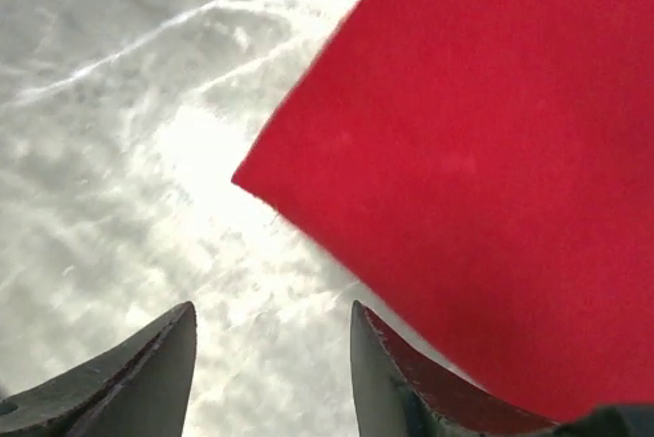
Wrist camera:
the red cloth near 488,142 left or right of hand: Right
axial distance tip to the red cloth near 488,142: 7.4 cm
